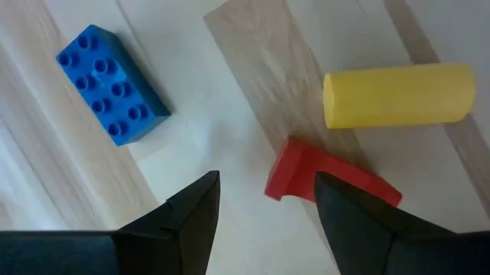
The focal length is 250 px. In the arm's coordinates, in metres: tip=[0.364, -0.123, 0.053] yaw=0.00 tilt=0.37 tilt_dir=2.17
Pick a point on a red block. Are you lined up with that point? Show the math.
Red block: pixel (305, 169)
Going straight down, the gripper lands at: (274, 175)
Offset right in the picture ≈ 0.015 m
Offset up in the picture ≈ 0.003 m
Picture right, in the arm's axes = (cos(yaw), sin(yaw)) = (cos(0.00), sin(0.00)) = (1.000, 0.000)
Picture up, in the arm's axes = (-sin(yaw), cos(yaw)) = (0.000, 1.000)
Move = offset right × picture right + offset up × picture up = 0.015 × (1.000, 0.000) + 0.003 × (0.000, 1.000) = (0.015, 0.003) m
Goal = tip + move = (0.364, -0.123) + (0.015, 0.003) = (0.379, -0.120) m
Length of the move = √(0.015² + 0.003²) = 0.015 m
Lined up (within 0.02 m)? 0.015 < 0.02, so yes
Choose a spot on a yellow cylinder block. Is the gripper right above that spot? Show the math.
Yellow cylinder block: pixel (396, 95)
Going straight down, the gripper lands at: (274, 175)
Offset right in the picture ≈ 0.055 m
Offset up in the picture ≈ 0.039 m
Picture right, in the arm's axes = (cos(yaw), sin(yaw)) = (cos(0.00), sin(0.00)) = (1.000, 0.000)
Picture up, in the arm's axes = (-sin(yaw), cos(yaw)) = (0.000, 1.000)
Move = offset right × picture right + offset up × picture up = 0.055 × (1.000, 0.000) + 0.039 × (0.000, 1.000) = (0.055, 0.039) m
Goal = tip + move = (0.364, -0.123) + (0.055, 0.039) = (0.419, -0.084) m
Length of the move = √(0.055² + 0.039²) = 0.067 m
Lined up (within 0.02 m)? 0.067 ≥ 0.02, so no
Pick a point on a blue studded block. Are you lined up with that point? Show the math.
Blue studded block: pixel (112, 84)
Going straight down, the gripper lands at: (274, 175)
Offset right in the picture ≈ -0.090 m
Offset up in the picture ≈ 0.049 m
Picture right, in the arm's axes = (cos(yaw), sin(yaw)) = (cos(0.00), sin(0.00)) = (1.000, 0.000)
Picture up, in the arm's axes = (-sin(yaw), cos(yaw)) = (0.000, 1.000)
Move = offset right × picture right + offset up × picture up = -0.090 × (1.000, 0.000) + 0.049 × (0.000, 1.000) = (-0.090, 0.049) m
Goal = tip + move = (0.364, -0.123) + (-0.090, 0.049) = (0.274, -0.074) m
Length of the move = √((-0.090)² + 0.049²) = 0.102 m
Lined up (within 0.02 m)? 0.102 ≥ 0.02, so no
